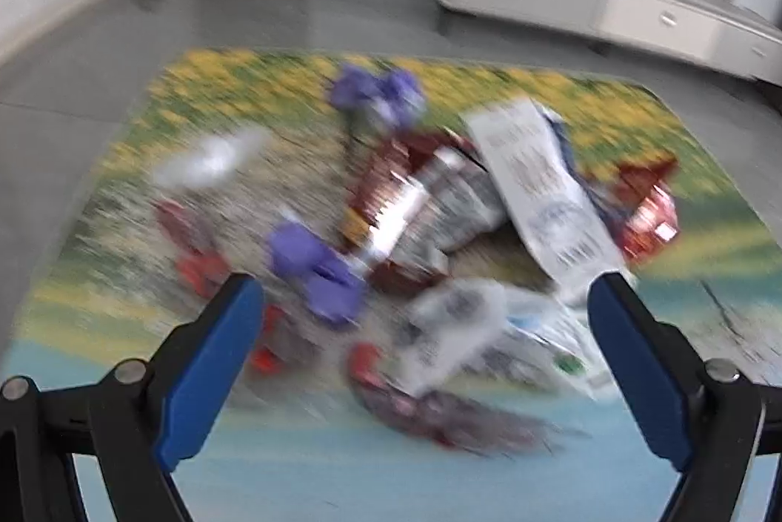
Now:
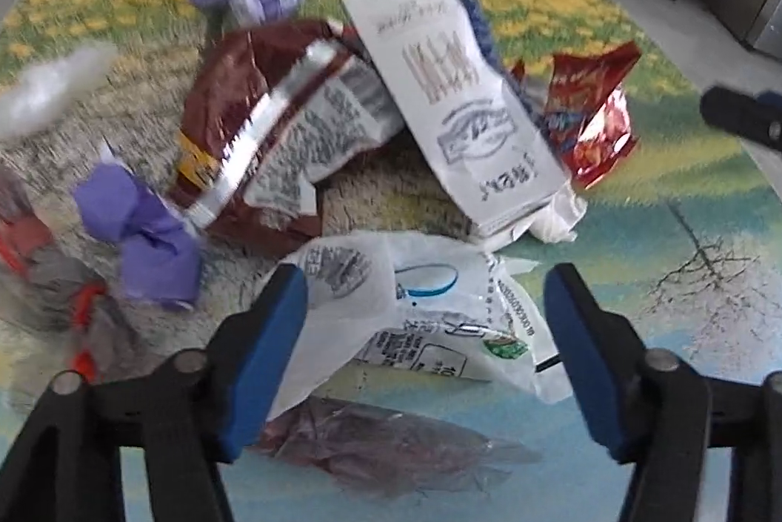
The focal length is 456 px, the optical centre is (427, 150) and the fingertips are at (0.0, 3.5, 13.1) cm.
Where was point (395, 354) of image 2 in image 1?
[494, 365]
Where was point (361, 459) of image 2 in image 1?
[470, 429]
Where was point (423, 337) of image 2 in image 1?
[515, 354]
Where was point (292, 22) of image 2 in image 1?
[421, 130]
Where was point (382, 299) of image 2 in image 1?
[493, 326]
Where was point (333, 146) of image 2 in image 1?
[457, 226]
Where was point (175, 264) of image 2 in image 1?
[349, 296]
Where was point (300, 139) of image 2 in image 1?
[432, 219]
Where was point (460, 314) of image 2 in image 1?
[543, 340]
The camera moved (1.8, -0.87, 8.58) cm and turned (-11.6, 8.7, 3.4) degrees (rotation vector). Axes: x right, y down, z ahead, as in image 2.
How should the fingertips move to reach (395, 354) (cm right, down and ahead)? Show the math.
In image 1: (494, 365)
Lens distortion: too large to triangulate
Depth: about 15.5 cm
Right of the camera: about -1.2 cm
Down from the camera: about 7.5 cm
Offset = (right, down, depth) - fingertips = (-1.2, 7.5, 15.5) - (0.0, 3.5, 13.1) = (-1.2, 4.0, 2.4) cm
Would the fingertips close on that exact spot? no
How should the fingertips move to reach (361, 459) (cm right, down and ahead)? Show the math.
In image 1: (470, 429)
Lens distortion: noticeable, but triangulation still works here
With the camera's turn undone = (470, 429) rotated by (11.6, -8.7, -3.4) degrees = (412, 313)
Shift in y = 313 - 459 = -146 px
Pixels from centre = 313 - 150 = 163 px
Depth = (focal length * move down - pixels from centre * move ahead) / shift = (456 * (-0.87) - 163 * 8.58) / (-146) = (-396.72 - 1398.54) / (-146) = -1795.26 / (-146) = 12.3 cm
Right of the camera: about -2.1 cm
Down from the camera: about 10.1 cm
Offset = (right, down, depth) - fingertips = (-2.1, 10.1, 12.3) - (0.0, 3.5, 13.1) = (-2.1, 6.6, -0.8) cm
Would the fingertips close on that exact spot? no
